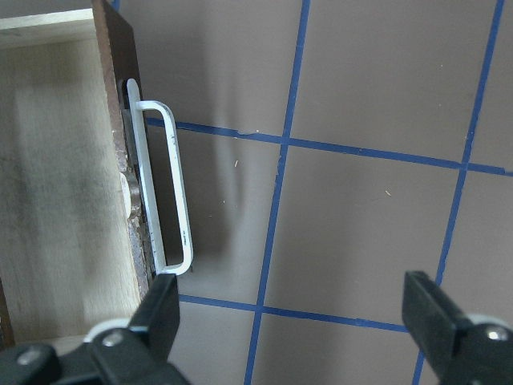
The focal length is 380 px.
TCP vertical move in camera frame for the white handle at (x=138, y=106): up
lens-to-white handle at (x=138, y=106) distance: 0.335 m
